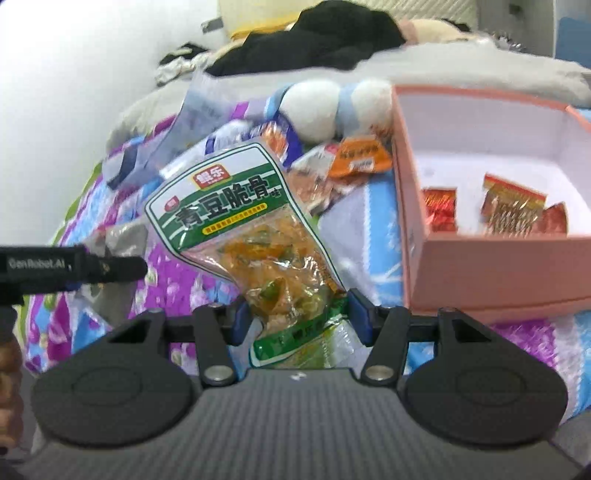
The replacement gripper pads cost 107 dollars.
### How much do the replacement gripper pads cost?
The replacement gripper pads cost 107 dollars.

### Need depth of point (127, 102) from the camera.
50 inches

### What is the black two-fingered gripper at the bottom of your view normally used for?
It is used for grasping and holding objects.

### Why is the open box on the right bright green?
The open box on the right is actually pink, not bright green.

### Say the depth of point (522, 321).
7 inches

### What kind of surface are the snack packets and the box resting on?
They are resting on colourful, patterned fabric, on what looks like a bed.

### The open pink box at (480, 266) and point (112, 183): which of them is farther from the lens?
Point (112, 183)

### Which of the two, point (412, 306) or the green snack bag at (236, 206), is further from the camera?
Point (412, 306)

